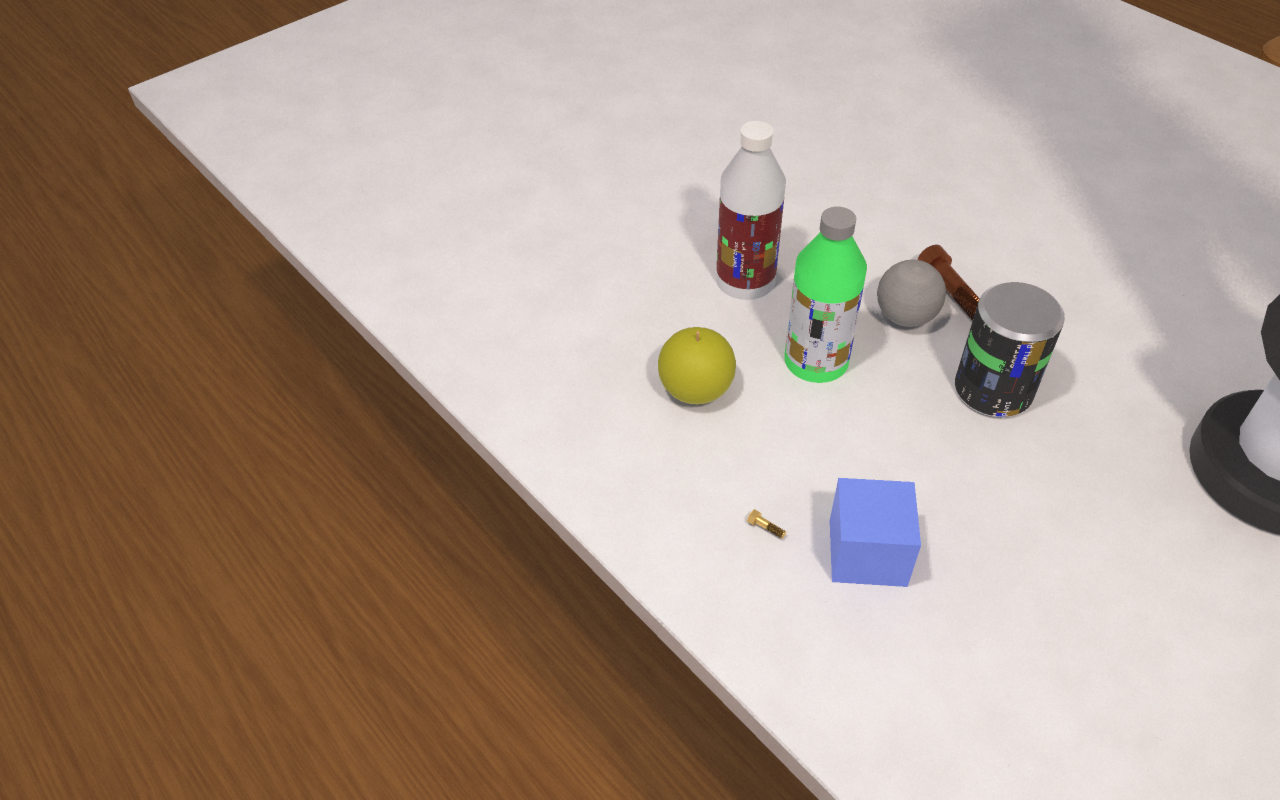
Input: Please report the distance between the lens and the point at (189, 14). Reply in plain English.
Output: Close to 2.762 m.
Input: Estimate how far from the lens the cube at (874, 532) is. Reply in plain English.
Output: Roughly 0.838 m.
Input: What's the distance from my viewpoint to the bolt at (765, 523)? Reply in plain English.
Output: Around 0.909 m.
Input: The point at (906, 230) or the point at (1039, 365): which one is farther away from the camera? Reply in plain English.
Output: The farther one is the point at (906, 230).
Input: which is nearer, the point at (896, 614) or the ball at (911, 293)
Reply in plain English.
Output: It looks like the point at (896, 614) is nearer.
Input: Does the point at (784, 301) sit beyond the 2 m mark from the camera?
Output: No
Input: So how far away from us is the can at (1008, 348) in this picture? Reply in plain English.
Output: The camera is 0.923 m from the can at (1008, 348).
